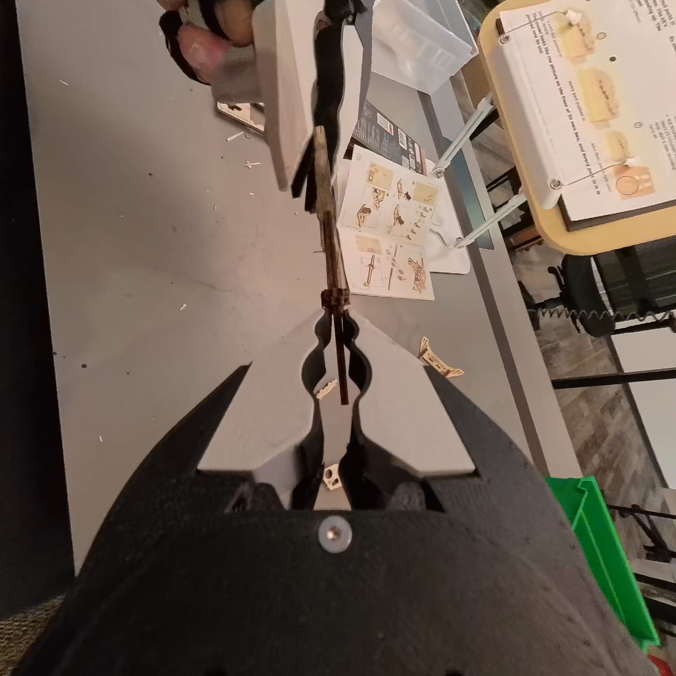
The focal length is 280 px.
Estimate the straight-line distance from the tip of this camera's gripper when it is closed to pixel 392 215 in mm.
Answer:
285

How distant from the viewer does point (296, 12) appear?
113 millimetres

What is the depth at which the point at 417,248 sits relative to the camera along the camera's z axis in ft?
1.415

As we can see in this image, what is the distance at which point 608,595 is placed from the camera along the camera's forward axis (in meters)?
0.366

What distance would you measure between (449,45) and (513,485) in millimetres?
715

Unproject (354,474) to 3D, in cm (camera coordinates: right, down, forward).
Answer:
(1.5, 12.7, 26.5)

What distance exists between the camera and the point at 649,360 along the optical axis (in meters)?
3.233

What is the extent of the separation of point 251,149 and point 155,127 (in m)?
0.089

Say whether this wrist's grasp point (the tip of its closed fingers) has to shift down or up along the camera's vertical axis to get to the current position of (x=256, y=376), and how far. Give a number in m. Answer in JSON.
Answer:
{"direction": "down", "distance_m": 0.027}

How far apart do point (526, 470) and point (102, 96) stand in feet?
1.202

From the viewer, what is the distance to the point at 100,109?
228 millimetres

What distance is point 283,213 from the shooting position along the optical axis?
0.309 metres

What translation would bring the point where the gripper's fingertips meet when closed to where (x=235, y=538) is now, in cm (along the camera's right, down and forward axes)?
(-1.8, 4.9, -10.4)

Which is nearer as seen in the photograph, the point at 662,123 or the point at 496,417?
the point at 662,123

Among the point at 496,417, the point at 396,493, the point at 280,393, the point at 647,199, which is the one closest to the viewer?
the point at 396,493

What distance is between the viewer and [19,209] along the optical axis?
18.5 cm

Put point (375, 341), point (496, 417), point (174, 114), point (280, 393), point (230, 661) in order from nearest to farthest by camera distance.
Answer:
point (230, 661) → point (280, 393) → point (375, 341) → point (174, 114) → point (496, 417)

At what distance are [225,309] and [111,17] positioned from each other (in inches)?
11.03

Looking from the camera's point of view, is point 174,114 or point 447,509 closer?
point 447,509

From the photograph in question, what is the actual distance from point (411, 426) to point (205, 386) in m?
0.193

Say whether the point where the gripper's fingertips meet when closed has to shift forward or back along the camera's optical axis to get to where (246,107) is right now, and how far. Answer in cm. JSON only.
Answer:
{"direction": "forward", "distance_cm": 15.4}

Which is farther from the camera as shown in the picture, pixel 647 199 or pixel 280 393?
pixel 647 199

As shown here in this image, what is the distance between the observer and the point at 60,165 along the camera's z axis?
0.667 feet

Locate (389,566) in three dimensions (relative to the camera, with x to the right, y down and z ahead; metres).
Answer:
(0.008, 0.037, 0.045)

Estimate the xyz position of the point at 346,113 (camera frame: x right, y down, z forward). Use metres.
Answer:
(0.005, -0.121, 0.153)

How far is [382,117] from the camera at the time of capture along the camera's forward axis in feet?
1.386

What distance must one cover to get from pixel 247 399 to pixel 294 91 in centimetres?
12.6
